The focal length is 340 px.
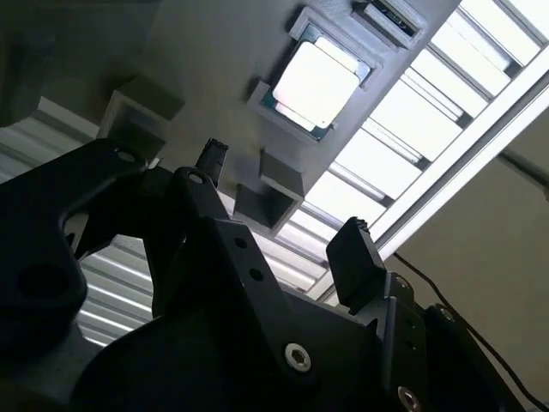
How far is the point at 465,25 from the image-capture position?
0.206 m

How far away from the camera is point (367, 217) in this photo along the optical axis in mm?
279

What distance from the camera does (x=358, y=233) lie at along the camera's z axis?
5.51 inches

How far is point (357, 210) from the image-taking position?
276 mm

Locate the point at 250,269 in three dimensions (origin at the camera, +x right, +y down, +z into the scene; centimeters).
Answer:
(-0.5, 1.5, 7.8)

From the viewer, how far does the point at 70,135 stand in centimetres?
23.9

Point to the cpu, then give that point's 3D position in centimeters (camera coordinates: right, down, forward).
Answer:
(314, 84), at (2.4, -7.2, 20.2)

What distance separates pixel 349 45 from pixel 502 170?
428mm

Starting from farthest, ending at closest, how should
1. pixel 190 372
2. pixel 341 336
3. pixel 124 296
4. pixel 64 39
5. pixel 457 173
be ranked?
pixel 124 296
pixel 457 173
pixel 64 39
pixel 341 336
pixel 190 372

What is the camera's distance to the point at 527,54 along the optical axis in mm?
215

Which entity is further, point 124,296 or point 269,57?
point 124,296

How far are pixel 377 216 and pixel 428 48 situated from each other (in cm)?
12.8

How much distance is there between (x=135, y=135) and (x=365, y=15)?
0.157m

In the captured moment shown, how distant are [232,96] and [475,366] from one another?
0.191m

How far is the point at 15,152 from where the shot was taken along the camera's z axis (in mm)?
245

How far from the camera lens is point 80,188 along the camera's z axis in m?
0.078

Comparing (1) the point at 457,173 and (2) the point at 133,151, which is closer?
(2) the point at 133,151

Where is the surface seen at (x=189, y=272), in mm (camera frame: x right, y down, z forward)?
(-21, 17, 85)
